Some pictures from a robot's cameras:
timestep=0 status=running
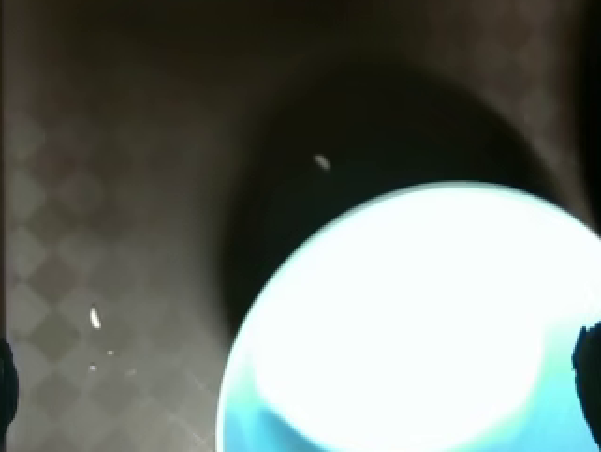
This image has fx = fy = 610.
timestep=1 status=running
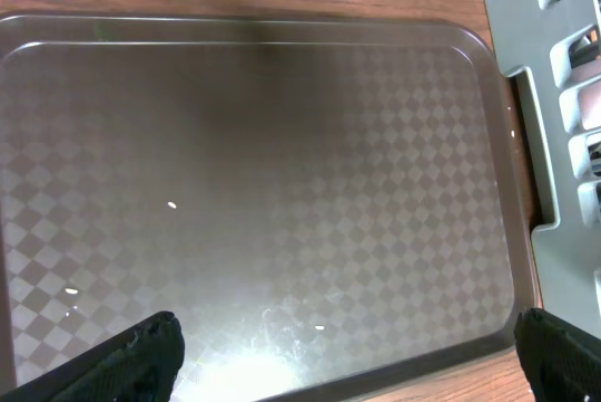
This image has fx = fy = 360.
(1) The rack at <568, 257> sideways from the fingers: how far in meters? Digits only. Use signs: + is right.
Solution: 0.196
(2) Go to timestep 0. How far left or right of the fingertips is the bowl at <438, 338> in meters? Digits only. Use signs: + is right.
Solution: 0.049
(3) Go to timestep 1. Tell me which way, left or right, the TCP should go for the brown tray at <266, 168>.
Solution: left
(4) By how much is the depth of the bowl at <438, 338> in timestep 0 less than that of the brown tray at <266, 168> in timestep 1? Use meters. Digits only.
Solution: 0.080
